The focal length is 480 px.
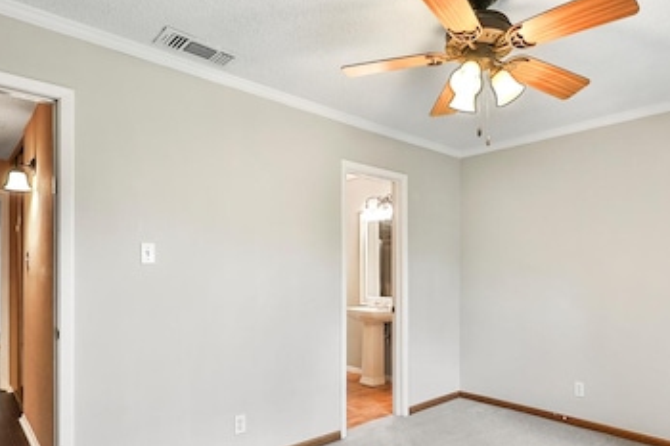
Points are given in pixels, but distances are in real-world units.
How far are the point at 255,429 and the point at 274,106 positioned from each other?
2166 millimetres

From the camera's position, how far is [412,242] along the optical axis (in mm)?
4242

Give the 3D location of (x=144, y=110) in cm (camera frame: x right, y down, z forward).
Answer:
(-103, -60, 283)

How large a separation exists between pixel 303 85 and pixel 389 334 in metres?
3.07

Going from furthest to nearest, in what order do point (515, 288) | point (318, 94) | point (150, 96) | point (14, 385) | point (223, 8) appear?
point (14, 385)
point (515, 288)
point (318, 94)
point (150, 96)
point (223, 8)

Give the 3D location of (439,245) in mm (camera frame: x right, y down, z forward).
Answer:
(1012, 238, 4477)

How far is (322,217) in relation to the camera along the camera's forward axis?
3595 millimetres

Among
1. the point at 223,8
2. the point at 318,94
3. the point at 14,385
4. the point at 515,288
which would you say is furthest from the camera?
the point at 14,385

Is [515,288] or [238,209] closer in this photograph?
[238,209]

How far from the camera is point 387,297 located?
5505 mm

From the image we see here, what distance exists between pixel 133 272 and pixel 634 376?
11.5ft

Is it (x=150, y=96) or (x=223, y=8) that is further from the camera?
(x=150, y=96)

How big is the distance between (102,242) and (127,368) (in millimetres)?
686

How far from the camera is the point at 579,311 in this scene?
3685 mm

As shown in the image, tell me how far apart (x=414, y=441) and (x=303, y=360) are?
1.04 m

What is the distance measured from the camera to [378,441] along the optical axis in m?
3.42

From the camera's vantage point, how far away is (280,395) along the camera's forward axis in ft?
10.6

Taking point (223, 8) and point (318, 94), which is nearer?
point (223, 8)

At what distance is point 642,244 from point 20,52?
3976mm

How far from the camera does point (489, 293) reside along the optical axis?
4357 mm

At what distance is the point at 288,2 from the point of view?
2337mm

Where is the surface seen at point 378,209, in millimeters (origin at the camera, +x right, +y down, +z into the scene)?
(530, -125, 5572)

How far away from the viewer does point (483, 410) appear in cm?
407
